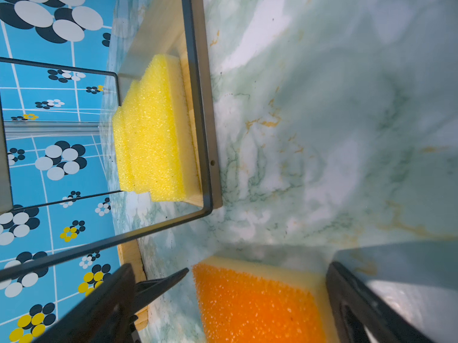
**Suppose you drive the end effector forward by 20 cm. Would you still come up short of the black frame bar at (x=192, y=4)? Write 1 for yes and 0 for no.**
0

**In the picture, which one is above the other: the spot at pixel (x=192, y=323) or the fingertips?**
The fingertips appear above the spot at pixel (x=192, y=323) in the picture.

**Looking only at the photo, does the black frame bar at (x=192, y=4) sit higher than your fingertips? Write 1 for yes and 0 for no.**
1.

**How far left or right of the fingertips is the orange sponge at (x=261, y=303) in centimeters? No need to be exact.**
Probably 2 cm right.

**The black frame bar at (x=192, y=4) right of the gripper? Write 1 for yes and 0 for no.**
0

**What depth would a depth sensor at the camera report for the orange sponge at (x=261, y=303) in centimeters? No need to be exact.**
Around 11 cm.

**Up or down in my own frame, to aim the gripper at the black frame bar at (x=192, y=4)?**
It's up in the gripper's frame.

